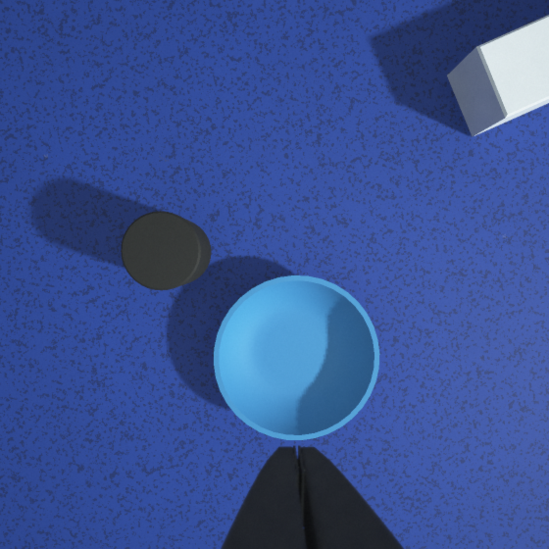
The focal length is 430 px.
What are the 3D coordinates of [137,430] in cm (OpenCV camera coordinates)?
(-8.5, 9.8, 26.7)

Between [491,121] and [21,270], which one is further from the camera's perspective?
[21,270]

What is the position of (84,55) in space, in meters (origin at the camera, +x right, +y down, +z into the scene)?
(-0.114, -0.131, 0.256)

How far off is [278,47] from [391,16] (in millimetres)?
72

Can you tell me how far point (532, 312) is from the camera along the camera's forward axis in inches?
10.67

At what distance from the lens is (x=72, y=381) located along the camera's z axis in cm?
26.4

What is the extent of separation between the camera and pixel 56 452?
0.266 m

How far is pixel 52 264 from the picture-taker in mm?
261

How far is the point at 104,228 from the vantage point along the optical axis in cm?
26.1

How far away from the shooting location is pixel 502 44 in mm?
225

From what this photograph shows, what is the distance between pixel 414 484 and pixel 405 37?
0.280m

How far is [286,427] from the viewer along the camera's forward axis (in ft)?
0.824

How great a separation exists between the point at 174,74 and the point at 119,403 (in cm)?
20.4

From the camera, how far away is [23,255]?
0.260 metres

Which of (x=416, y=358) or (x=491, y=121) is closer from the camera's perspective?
(x=491, y=121)

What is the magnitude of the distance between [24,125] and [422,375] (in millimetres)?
288
